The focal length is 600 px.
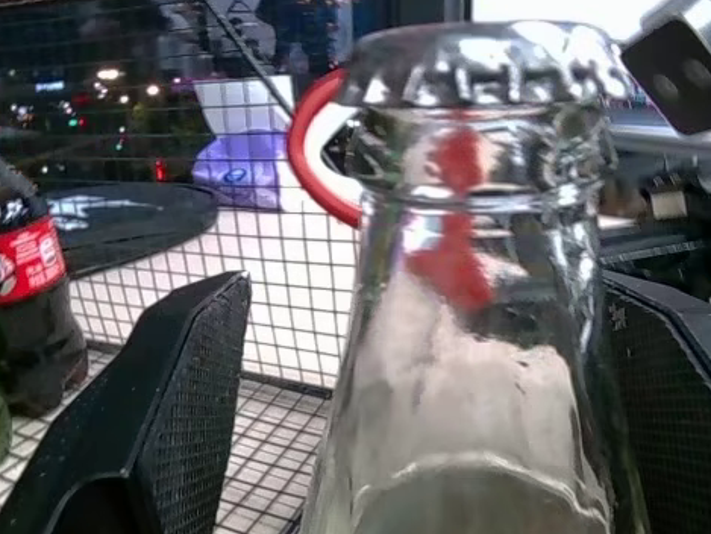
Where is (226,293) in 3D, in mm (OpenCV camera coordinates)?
(-18, 4, 85)

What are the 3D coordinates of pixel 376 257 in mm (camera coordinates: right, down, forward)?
(3, -1, 80)

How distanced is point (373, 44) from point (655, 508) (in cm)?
6.9

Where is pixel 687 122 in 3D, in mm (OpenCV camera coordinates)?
(91, -40, 161)

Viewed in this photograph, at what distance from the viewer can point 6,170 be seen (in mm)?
292

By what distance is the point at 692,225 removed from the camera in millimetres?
160

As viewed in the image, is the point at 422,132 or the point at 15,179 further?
the point at 15,179

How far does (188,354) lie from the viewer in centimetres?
7.0

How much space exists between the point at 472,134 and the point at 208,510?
0.186ft

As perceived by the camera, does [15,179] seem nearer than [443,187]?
No

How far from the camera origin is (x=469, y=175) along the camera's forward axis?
2.87 inches

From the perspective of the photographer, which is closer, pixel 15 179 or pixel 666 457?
pixel 666 457

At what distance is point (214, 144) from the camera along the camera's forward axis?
2.265 feet

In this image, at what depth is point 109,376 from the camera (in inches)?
2.70

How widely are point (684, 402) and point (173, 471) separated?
5.9cm

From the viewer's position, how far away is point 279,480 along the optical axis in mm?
265

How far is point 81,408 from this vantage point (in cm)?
6.5

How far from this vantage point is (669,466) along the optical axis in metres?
0.072

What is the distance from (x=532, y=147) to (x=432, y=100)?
1.3 centimetres

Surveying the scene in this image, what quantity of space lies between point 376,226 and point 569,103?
0.028 metres

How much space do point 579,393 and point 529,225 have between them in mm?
21
